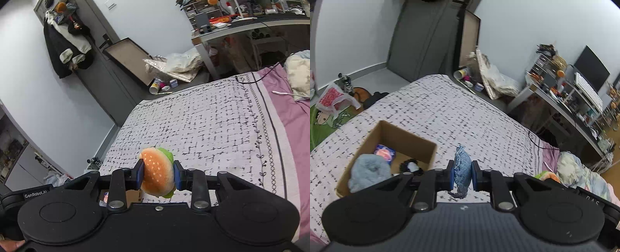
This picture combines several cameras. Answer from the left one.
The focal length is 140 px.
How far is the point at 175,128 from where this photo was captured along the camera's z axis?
543 mm

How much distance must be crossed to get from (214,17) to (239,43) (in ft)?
0.759

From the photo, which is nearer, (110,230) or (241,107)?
(110,230)

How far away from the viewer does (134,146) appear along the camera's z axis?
0.589m

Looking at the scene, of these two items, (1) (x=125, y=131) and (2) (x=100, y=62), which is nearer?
(1) (x=125, y=131)

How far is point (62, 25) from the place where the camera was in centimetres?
87.5

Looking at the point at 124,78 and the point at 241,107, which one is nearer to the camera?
the point at 241,107

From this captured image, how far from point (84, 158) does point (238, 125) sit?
5.060 ft

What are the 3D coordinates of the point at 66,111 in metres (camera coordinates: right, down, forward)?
(-1.005, -0.184, 1.343)

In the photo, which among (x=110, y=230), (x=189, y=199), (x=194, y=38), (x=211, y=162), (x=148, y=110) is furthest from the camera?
(x=148, y=110)

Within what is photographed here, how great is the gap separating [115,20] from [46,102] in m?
1.033

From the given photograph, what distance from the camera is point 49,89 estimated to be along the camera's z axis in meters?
1.166

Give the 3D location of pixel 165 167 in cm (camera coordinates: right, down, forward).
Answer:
(0.6, 3.4, 12.3)

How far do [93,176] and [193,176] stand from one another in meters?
0.065

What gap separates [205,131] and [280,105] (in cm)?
27.7

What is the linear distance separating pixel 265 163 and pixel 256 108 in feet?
0.654

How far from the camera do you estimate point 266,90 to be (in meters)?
0.416

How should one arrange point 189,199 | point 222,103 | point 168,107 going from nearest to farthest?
point 189,199 → point 222,103 → point 168,107

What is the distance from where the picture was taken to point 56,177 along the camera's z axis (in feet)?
4.058

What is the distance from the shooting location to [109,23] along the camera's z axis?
964 mm

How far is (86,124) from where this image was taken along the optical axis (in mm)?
1542

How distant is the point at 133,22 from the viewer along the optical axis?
93.3 cm

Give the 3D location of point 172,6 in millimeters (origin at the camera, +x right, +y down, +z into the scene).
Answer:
(96, -870, 766)
